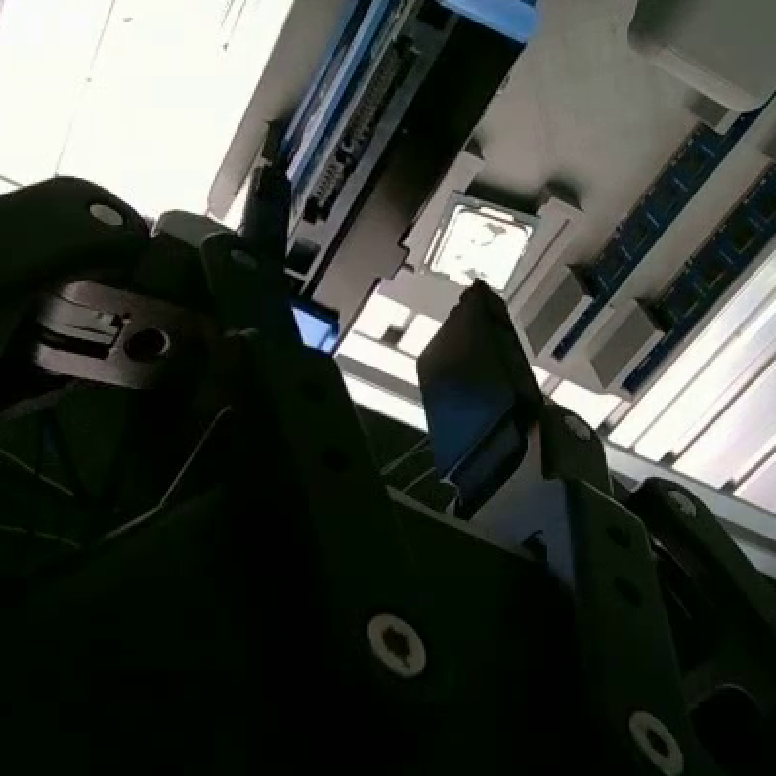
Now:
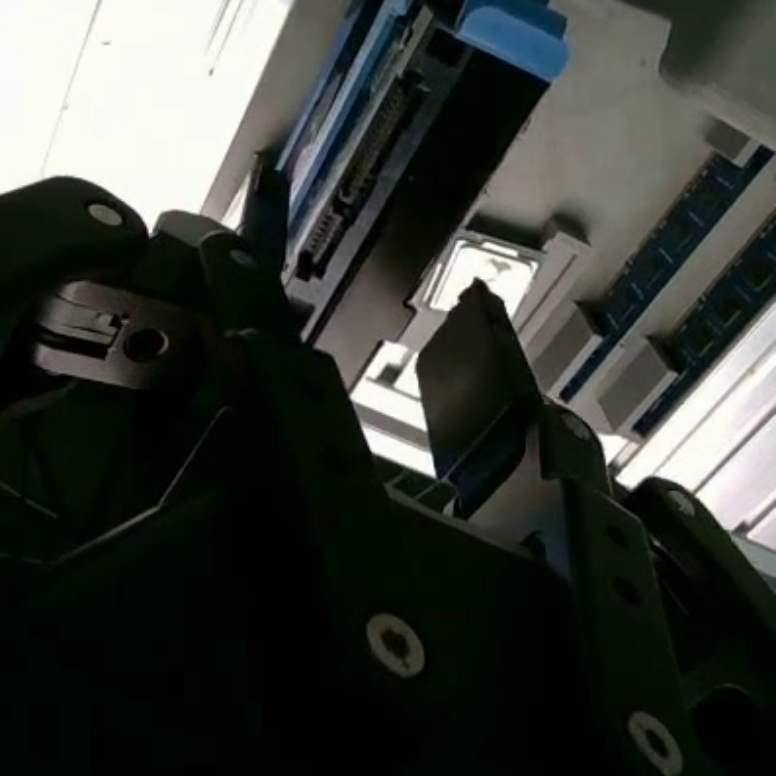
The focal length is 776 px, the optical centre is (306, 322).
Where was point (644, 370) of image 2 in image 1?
[633, 330]
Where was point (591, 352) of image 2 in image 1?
[582, 313]
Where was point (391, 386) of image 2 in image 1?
[393, 346]
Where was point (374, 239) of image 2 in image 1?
[372, 184]
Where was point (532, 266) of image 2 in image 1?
[527, 230]
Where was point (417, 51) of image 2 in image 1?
[409, 18]
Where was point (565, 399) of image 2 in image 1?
[558, 358]
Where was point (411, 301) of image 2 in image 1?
[405, 244]
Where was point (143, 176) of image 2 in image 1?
[161, 145]
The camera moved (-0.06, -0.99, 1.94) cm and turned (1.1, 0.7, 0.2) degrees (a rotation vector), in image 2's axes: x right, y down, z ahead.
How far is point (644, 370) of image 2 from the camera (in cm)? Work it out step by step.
Same point in image 1: (633, 330)
Lens distortion: small
Without the rotation = (633, 330) rotated by (-1.1, -0.7, -0.2) degrees = (622, 344)
Disparity in y = 344 - 370 = -26 px
Pixels from centre = 344 - 322 = 22 px
Depth = (focal length * move down - pixels from centre * move ahead) / disparity = (776 * (-0.99) - 22 * 1.94) / (-26) = (-768.24 - 42.68) / (-26) = -810.92 / (-26) = 31.2 cm
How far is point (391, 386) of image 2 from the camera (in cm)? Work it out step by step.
Same point in image 1: (393, 346)
Lens distortion: small
Without the rotation = (393, 346) rotated by (-1.1, -0.7, -0.2) degrees = (384, 361)
Disparity in y = 361 - 386 = -25 px
Pixels from centre = 361 - 322 = 39 px
Depth = (focal length * move down - pixels from centre * move ahead) / disparity = (776 * (-0.99) - 39 * 1.94) / (-25) = (-768.24 - 75.66) / (-25) = -843.9 / (-25) = 33.8 cm
